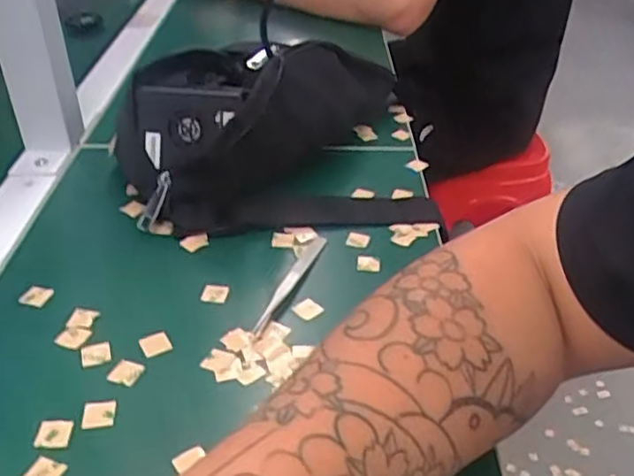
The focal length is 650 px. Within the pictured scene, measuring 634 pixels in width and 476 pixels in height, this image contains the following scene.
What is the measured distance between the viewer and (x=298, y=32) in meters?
1.00

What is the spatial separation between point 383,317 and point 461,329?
0.04m

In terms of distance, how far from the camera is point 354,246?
474 mm

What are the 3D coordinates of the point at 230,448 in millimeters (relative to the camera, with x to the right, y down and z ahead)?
(-33, 80, 249)

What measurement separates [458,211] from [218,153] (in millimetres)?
864

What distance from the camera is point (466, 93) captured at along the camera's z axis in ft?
3.44

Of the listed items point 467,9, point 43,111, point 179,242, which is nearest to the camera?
point 179,242

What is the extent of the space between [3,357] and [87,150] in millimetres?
269

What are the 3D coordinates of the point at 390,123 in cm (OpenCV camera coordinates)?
(7.3, -11.4, 64.1)

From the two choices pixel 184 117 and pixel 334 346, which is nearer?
pixel 334 346

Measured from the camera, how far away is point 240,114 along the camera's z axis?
1.510 feet

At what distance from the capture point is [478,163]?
3.944ft

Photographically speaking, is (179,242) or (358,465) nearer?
(358,465)

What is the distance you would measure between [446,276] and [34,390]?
22.8 centimetres

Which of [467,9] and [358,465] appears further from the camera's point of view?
[467,9]

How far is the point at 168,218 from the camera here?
0.49 m

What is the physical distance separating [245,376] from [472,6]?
769 millimetres

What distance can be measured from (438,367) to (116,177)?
34.5 cm

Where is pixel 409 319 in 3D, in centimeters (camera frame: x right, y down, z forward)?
(4.2, 3.7, 29.3)

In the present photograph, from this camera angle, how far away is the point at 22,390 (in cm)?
35.8

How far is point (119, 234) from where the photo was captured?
0.48 m

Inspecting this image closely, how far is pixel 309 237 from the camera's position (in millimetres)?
476

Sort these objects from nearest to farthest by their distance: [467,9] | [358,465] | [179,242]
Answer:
[358,465]
[179,242]
[467,9]
